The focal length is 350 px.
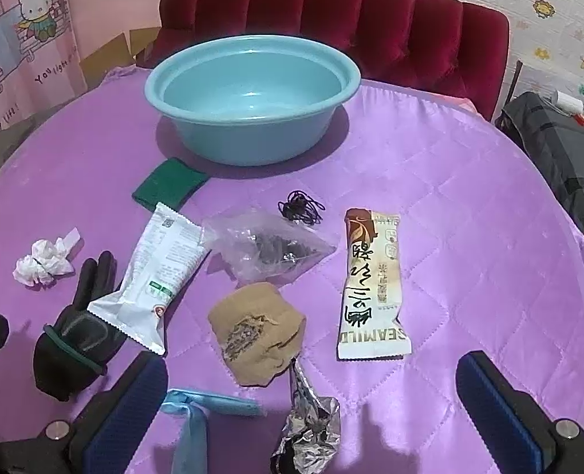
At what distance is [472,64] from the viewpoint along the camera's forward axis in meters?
0.975

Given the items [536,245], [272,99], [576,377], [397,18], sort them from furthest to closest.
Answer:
[397,18] → [272,99] → [536,245] → [576,377]

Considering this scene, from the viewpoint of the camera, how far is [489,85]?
999 millimetres

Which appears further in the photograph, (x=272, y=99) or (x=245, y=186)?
(x=272, y=99)

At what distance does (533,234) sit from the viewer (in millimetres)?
347

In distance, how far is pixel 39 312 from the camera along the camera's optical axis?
28.4cm

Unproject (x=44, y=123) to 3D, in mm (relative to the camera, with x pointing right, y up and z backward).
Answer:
(-444, 205, -492)

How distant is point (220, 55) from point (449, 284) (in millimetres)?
455

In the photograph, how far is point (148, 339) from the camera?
10.32 inches

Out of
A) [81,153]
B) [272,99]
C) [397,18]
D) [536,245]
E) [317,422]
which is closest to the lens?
[317,422]

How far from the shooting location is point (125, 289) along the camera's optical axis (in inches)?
10.81

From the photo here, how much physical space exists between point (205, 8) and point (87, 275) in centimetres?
111.5

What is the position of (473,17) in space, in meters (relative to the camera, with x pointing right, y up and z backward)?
(0.596, 0.757, -0.907)

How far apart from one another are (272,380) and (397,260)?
0.504ft

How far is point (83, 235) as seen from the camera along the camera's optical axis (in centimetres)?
34.8

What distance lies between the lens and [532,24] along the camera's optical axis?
0.922m

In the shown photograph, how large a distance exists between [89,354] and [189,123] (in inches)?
9.66

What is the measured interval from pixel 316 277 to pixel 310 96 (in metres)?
0.301

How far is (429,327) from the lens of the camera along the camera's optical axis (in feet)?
0.925

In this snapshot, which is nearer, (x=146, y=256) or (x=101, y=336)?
(x=101, y=336)

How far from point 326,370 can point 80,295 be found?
0.224m

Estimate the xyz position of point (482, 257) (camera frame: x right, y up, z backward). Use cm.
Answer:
(19.8, -2.0, -32.9)

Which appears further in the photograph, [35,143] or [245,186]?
[35,143]
